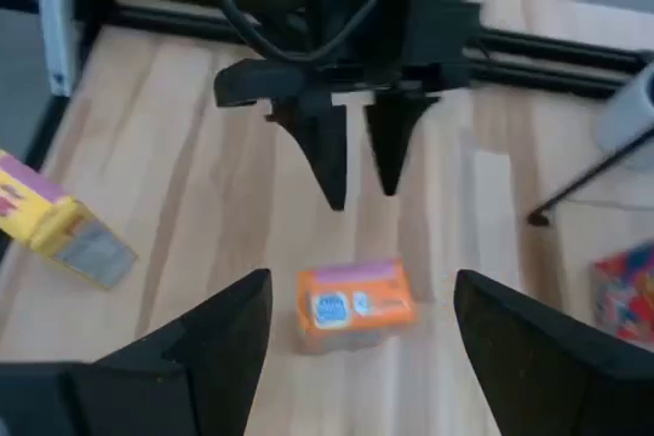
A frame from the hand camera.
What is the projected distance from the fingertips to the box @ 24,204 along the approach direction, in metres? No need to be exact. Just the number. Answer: 0.13
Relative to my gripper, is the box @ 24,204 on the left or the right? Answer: left
